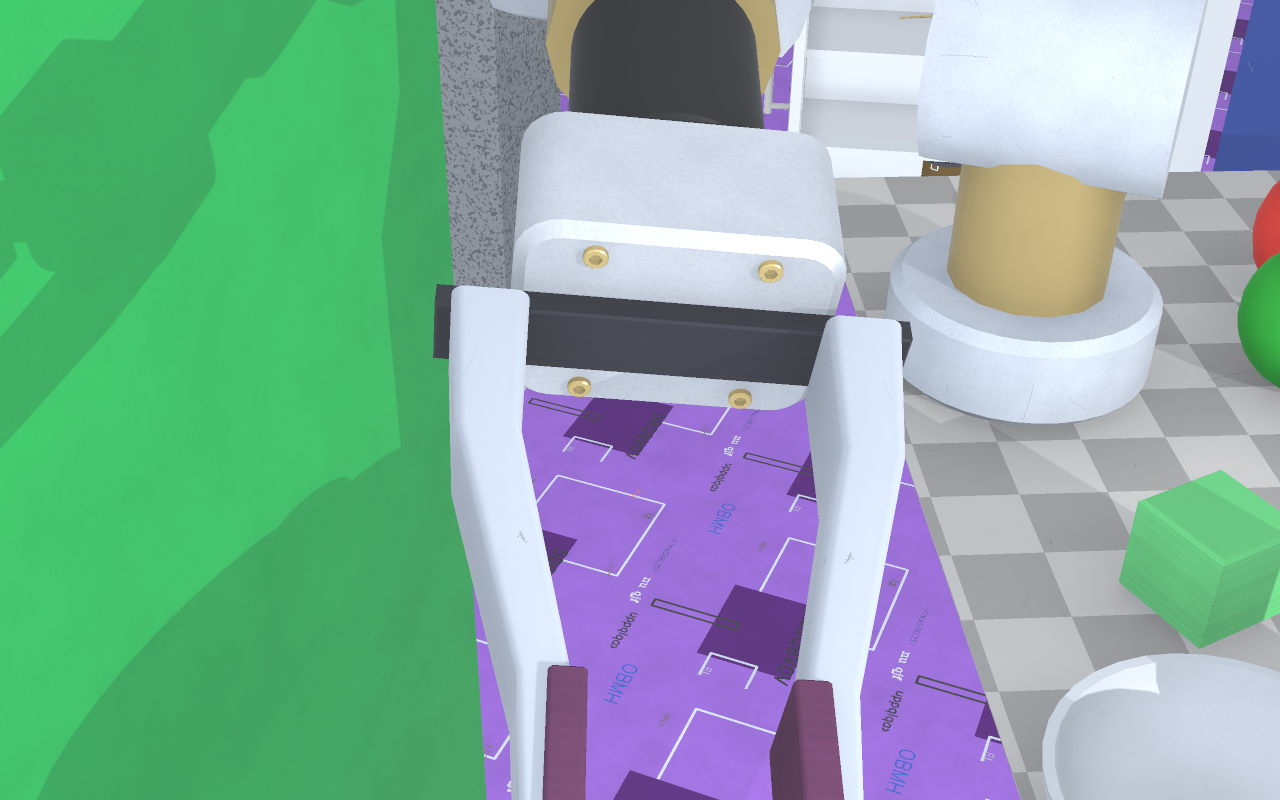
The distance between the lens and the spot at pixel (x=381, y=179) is 64.0cm.
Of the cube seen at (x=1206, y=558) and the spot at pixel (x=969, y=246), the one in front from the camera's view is the cube seen at (x=1206, y=558).
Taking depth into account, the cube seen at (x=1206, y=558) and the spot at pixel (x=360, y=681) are 41.9cm apart.
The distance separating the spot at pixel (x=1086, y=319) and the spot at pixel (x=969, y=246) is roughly 4.8cm.
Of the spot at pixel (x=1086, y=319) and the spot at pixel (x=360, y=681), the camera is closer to the spot at pixel (x=1086, y=319).
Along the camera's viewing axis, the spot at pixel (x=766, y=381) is 31.6cm out.
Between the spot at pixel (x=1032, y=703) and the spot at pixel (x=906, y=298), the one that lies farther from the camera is the spot at pixel (x=906, y=298).
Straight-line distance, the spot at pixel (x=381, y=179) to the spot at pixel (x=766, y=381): 36.1cm.
